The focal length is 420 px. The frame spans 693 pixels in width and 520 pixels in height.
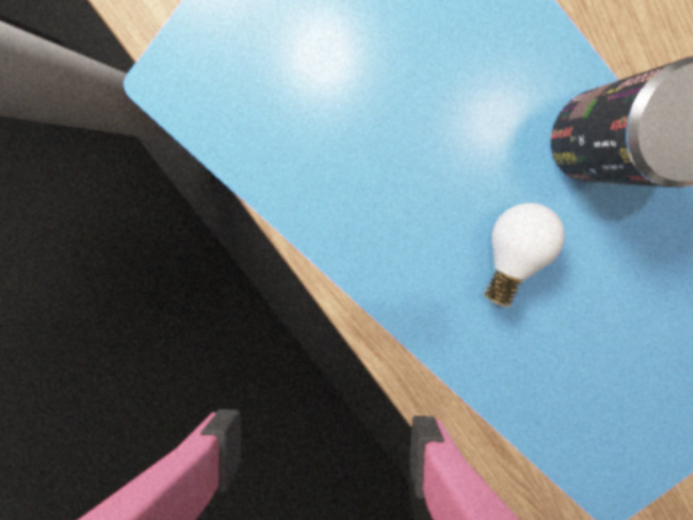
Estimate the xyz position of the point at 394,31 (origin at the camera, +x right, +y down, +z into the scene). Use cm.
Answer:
(3.8, -17.9, 33.9)

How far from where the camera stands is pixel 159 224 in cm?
97.0

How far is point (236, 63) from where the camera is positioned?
346mm

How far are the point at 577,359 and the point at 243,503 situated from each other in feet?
1.786

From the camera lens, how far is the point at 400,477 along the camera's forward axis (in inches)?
52.54

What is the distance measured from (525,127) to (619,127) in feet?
0.330

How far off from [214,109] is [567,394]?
41.9 cm

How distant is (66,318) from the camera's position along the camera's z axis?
22.67 inches

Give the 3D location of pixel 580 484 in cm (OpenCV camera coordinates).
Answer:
(24.9, 23.9, 42.4)

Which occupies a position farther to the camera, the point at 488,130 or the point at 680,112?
the point at 488,130

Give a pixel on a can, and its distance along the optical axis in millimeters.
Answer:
[657,125], 245 millimeters

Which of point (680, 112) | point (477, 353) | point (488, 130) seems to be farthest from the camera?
point (477, 353)

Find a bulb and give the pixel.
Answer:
[522,249]

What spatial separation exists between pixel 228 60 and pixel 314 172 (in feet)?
0.356

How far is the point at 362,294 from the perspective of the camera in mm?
384

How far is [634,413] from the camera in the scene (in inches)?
15.95

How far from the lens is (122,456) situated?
51.5cm

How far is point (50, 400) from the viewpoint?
1.582 ft
